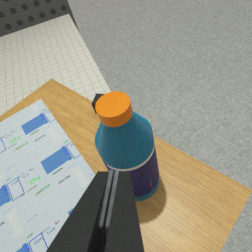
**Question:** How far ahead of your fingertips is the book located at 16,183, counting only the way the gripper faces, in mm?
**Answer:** about 148 mm

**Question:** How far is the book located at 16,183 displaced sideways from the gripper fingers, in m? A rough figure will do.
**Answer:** left: 0.15 m

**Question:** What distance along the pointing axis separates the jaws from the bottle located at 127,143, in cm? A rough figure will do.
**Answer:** about 9 cm

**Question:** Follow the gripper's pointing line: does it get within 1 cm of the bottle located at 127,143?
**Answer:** no

